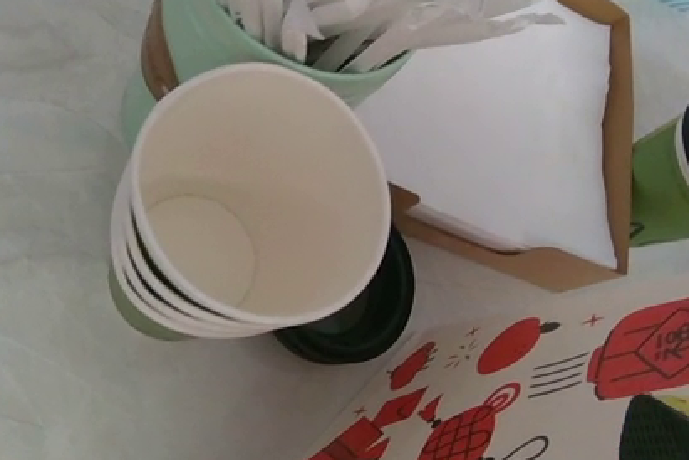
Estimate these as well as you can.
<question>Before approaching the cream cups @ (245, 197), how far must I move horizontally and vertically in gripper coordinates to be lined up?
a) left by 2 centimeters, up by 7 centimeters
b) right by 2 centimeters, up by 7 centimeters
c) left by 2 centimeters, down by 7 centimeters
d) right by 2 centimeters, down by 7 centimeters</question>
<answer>c)</answer>
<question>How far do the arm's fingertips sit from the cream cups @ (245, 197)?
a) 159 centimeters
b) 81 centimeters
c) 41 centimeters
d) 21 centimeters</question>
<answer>d)</answer>
